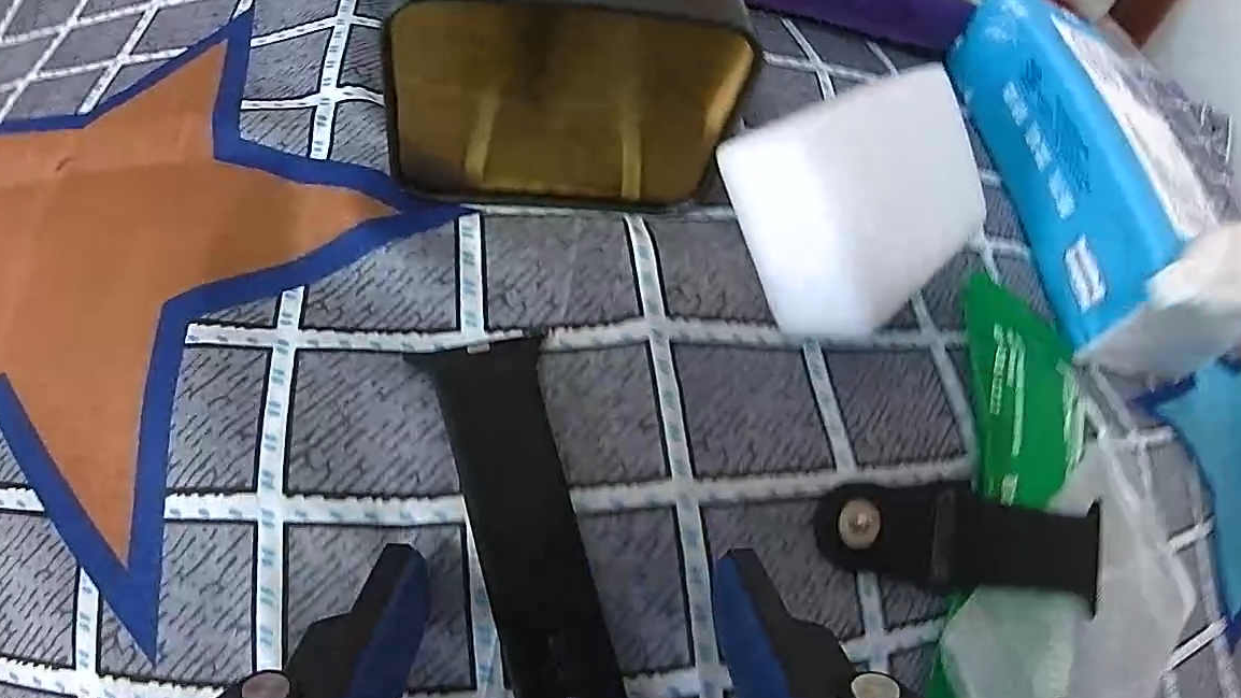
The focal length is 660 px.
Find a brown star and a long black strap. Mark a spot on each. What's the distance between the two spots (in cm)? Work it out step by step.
Brown star: at (44, 283), depth ≈ 13.2 cm
Long black strap: at (550, 616), depth ≈ 12.1 cm
Offset in the image plane ≈ 15.3 cm
Depth offset = 13.2 - 12.1 = 1.1 cm
Straight-line distance = sqrt(offset in the image plane^2 + depth offset^2) = sqrt(15.3^2 + 1.1^2) = 15.3 cm
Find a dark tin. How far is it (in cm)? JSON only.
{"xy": [571, 79], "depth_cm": 13.0}
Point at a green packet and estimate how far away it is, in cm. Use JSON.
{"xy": [1012, 401], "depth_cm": 15.2}
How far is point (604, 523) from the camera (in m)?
0.13
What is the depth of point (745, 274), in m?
0.17
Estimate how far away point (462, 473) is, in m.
0.13
